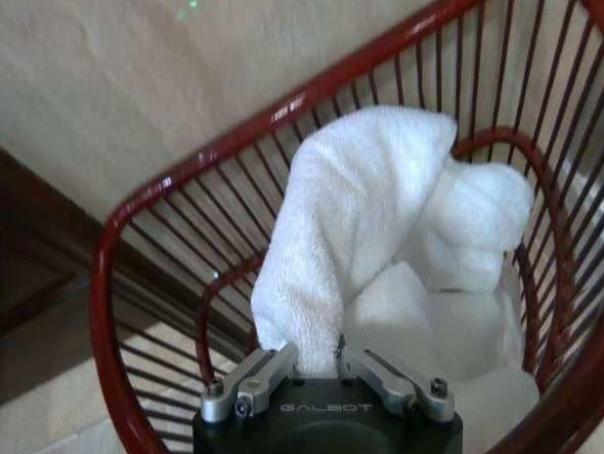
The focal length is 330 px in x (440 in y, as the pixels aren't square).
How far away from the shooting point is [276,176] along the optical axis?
0.332 metres

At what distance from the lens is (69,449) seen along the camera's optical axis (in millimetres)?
741

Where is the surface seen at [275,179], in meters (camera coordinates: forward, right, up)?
(0.334, -0.026, 0.035)

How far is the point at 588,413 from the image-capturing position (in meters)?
0.142

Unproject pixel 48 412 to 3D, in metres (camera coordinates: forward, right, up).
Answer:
(0.779, -0.610, -0.334)

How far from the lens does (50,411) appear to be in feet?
2.551

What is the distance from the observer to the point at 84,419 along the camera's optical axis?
74.8 centimetres

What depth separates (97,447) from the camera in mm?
722

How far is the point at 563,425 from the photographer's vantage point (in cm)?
14.3

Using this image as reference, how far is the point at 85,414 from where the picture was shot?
0.749m

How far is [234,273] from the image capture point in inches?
16.27
